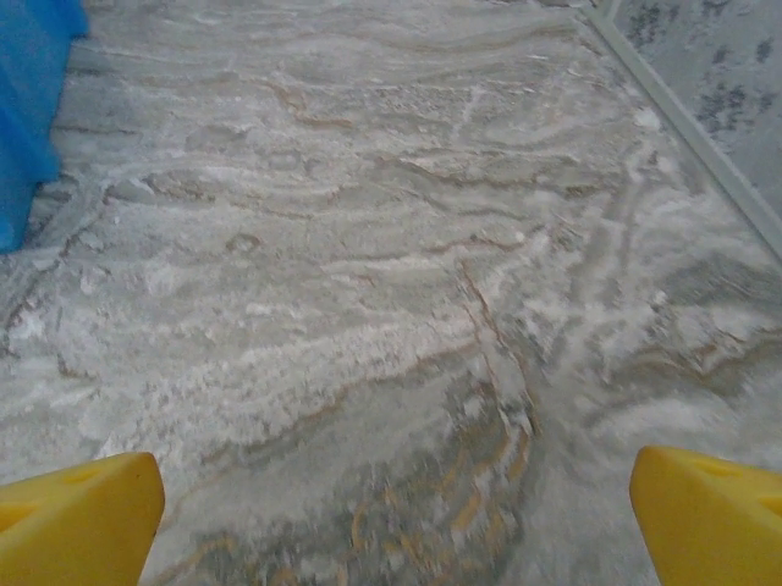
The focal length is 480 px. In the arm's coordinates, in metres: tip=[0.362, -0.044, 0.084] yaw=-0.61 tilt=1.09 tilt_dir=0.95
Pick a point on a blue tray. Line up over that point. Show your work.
Blue tray: at (39, 29)
Where the gripper would land: (392, 538)
Error right in the image ≈ -0.191 m
Error up in the image ≈ 0.246 m
Image right, in the arm's axes = (cos(yaw), sin(yaw)) = (cos(-0.61), sin(-0.61)) = (0.820, -0.573)
Image up, in the arm's axes = (-sin(yaw), cos(yaw)) = (0.573, 0.820)
Move = error right × image right + error up × image up = -0.191 × (0.820, -0.573) + 0.246 × (0.573, 0.820) = (-0.016, 0.311) m
Target = tip + move = (0.362, -0.044) + (-0.016, 0.311) = (0.346, 0.267) m
Length of the move = √((-0.016)² + 0.311²) = 0.311 m
Already lined up (within 0.02 m)? 0.311 ≥ 0.02, so no
